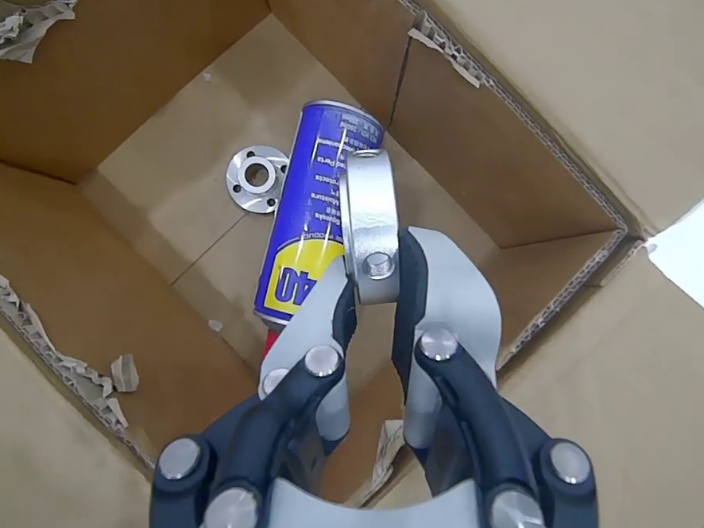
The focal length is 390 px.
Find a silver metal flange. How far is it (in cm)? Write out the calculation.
Pixel: (370, 226)
Endpoints: (363, 150), (376, 303)
Size in the image = √((376 − 363)² + (303 − 150)²) = 154 px
True size ≈ 4.7 cm
Depth = focal length × true size ÷ size in the image = 390 × 4.7 ÷ 154 = 11.9 cm
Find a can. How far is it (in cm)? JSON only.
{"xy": [307, 240], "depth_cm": 25.6}
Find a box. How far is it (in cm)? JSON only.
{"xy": [214, 1], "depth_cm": 27.0}
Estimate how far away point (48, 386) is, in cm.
16.0
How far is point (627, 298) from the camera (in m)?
0.17
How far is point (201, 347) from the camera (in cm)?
27.7
